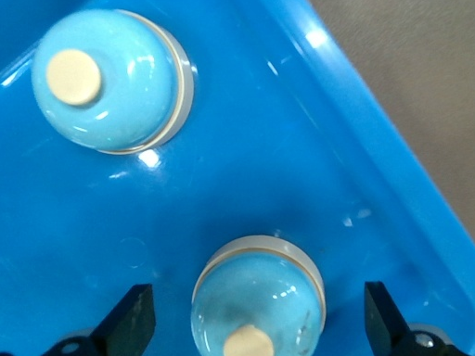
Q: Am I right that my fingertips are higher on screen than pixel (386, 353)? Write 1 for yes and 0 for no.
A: 1.
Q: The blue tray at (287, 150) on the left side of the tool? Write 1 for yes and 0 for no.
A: 0
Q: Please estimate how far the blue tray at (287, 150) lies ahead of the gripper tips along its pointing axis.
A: Something like 1.7 cm.
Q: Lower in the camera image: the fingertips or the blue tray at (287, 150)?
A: The fingertips are lower in the camera image.
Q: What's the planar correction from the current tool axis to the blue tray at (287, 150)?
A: Shift 1.3 cm to the right and 6.2 cm up.
